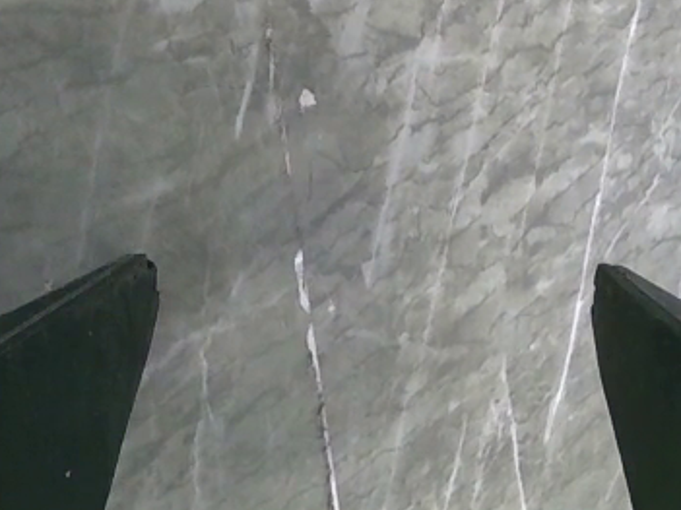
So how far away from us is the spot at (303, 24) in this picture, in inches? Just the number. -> 7.9
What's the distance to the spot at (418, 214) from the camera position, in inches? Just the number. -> 9.3
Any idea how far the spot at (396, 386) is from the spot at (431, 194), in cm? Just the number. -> 6.3
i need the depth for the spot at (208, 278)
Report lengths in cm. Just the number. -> 20.1
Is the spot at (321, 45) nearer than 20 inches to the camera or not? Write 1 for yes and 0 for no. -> 1
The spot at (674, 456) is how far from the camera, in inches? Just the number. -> 4.0
